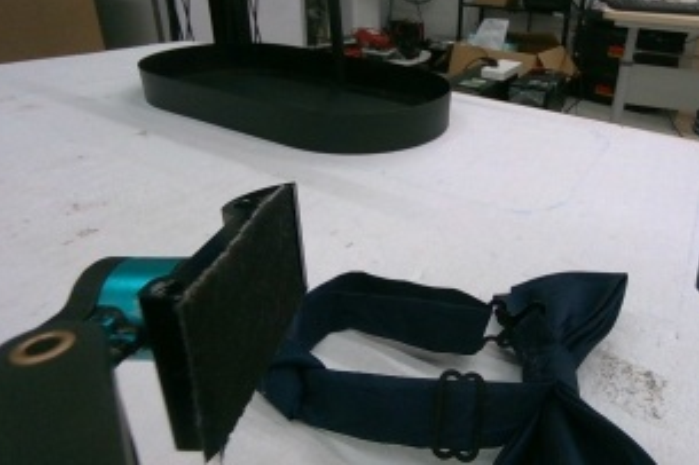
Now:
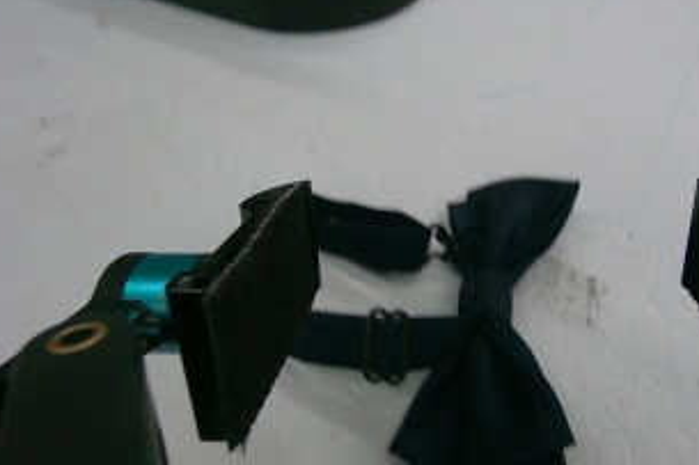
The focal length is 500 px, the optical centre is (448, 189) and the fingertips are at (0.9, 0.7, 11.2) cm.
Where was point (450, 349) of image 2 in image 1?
[525, 420]
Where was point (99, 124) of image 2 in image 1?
[133, 211]
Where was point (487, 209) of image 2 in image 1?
[541, 294]
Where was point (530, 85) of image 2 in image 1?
[555, 205]
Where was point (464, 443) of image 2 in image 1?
out of view
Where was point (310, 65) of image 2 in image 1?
[345, 177]
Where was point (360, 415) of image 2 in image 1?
out of view
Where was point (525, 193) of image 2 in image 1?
[577, 282]
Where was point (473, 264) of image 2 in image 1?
[535, 342]
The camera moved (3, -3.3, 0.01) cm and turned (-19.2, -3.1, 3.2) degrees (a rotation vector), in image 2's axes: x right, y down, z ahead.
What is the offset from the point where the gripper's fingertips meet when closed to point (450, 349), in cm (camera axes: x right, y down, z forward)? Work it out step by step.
Match in image 1: (525, 420)
Lens distortion: small
With the camera's turn undone = (525, 420) rotated by (19.2, 3.1, -3.2) degrees = (553, 234)
Parallax in y = 234 − 349 = -115 px
Pixels from centre = 234 − 189 = 45 px
Depth = (focal length × move down − pixels from centre × move ahead) / parallax = (500 × (-3.3) − 45 × 0.01) / (-115) = (-1650 − 0.45) / (-115) = -1650.45 / (-115) = 14.4 cm
Right of the camera = (x − centre x) × depth / focal length = (450 − 448) × 14.4 / 500 = 0.1 cm
Down from the camera = (y − centre y) × depth / focal length = (349 − 189) × 14.4 / 500 = 4.6 cm
Offset = (right, down, depth) − fingertips = (0.1, 4.6, 14.4) − (0.9, 0.7, 11.2) = (-0.8, 3.9, 3.2) cm
Between the fingers? no
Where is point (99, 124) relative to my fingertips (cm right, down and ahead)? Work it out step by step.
Match in image 1: (133, 211)
Lens distortion: small
With the camera's turn undone = (133, 211) rotated by (19.2, 3.1, -3.2) degrees = (156, 59)
Parallax in y = 59 − 124 = -65 px
Pixels from centre = 59 − 189 = -130 px
Depth = (focal length × move down − pixels from centre × move ahead) / parallax = (500 × (-3.3) − (-130) × 0.01) / (-65) = (-1650 − (-1.3)) / (-65) = -1648.7 / (-65) = 25.4 cm
Right of the camera ≈ -17.9 cm
Down from the camera ≈ -3.3 cm
Offset = (right, down, depth) − fingertips = (-17.9, -3.3, 25.4) − (0.9, 0.7, 11.2) = (-18.8, -4.0, 14.2) cm
Between the fingers? no
